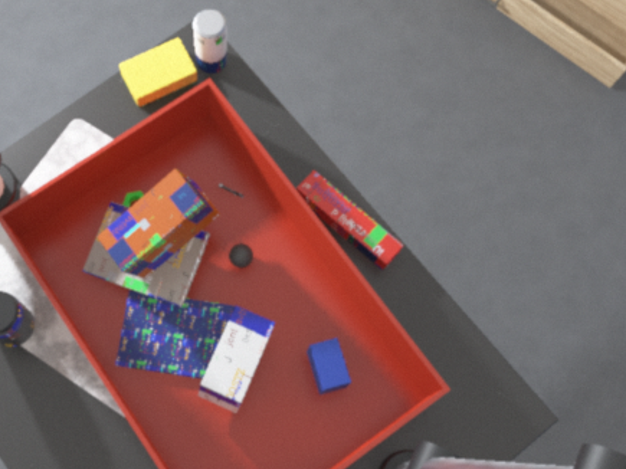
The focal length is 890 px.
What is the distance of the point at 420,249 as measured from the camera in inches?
93.09

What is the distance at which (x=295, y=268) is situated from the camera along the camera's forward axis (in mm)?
1458

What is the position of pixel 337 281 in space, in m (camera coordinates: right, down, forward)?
(0.038, 0.075, 1.458)

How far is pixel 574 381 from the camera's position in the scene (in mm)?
2300

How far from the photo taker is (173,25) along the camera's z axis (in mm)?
2493

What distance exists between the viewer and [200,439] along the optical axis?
1.368 metres

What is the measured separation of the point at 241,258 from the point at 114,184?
0.838ft

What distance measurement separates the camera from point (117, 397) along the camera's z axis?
1260mm

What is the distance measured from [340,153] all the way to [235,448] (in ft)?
3.943

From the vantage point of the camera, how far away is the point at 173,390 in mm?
1385

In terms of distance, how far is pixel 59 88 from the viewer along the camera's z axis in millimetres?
2409

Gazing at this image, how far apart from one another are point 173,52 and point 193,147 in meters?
0.169

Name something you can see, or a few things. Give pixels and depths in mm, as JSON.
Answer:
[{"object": "can", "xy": [210, 41], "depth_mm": 1432}, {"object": "box", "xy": [348, 220], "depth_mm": 1449}, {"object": "jar", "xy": [5, 318], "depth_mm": 1277}]

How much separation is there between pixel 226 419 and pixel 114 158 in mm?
449

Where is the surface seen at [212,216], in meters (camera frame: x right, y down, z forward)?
(-0.154, -0.027, 1.363)
